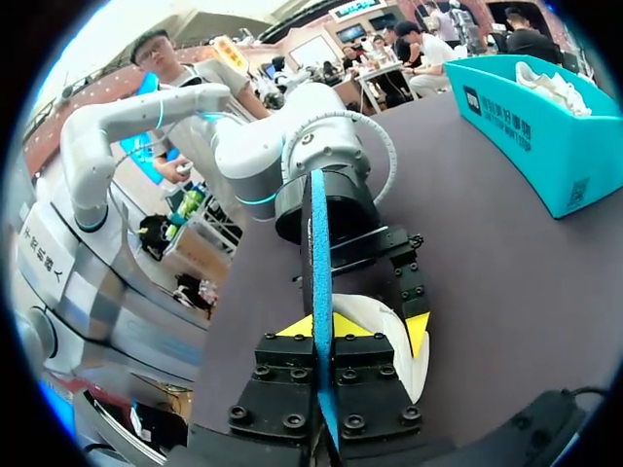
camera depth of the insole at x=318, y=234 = 3.7 inches
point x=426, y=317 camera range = 5.3 inches
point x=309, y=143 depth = 8.1 inches
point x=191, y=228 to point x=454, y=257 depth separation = 58.7 inches
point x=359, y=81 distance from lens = 68.7 inches
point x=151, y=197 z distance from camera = 66.4 inches
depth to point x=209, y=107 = 16.2 inches
